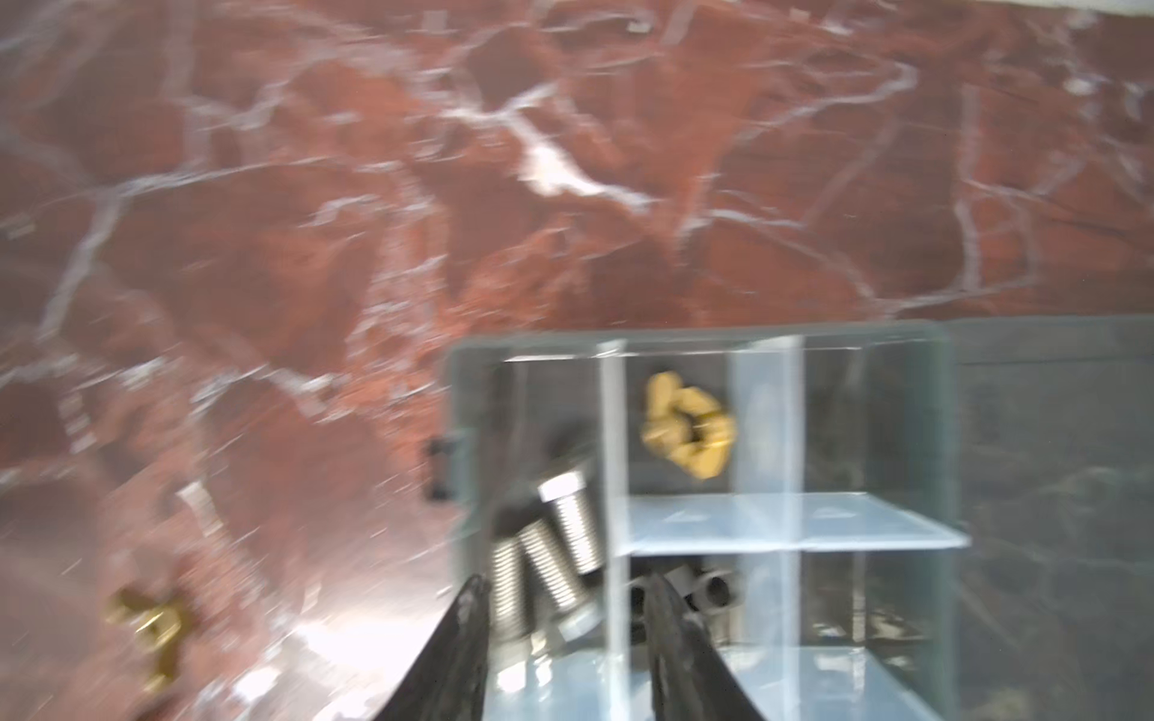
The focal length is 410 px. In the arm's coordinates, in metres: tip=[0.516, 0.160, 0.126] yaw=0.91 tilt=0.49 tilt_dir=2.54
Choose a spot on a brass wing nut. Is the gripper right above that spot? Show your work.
Brass wing nut: at (686, 431)
Going straight down, the gripper lands at: (574, 488)
Error right in the image ≈ 0.053 m
Error up in the image ≈ 0.023 m
Image right, in the arm's axes = (cos(yaw), sin(yaw)) = (cos(0.91), sin(0.91)) = (0.614, 0.790)
Image up, in the arm's axes = (-sin(yaw), cos(yaw)) = (-0.790, 0.614)
Move = error right × image right + error up × image up = 0.053 × (0.614, 0.790) + 0.023 × (-0.790, 0.614) = (0.014, 0.056) m
New position = tip + move = (0.516, 0.160) + (0.014, 0.056) = (0.530, 0.216) m
Distance to move = √(0.014² + 0.056²) = 0.058 m
Lined up (within 0.02 m)? 0.058 ≥ 0.02, so no
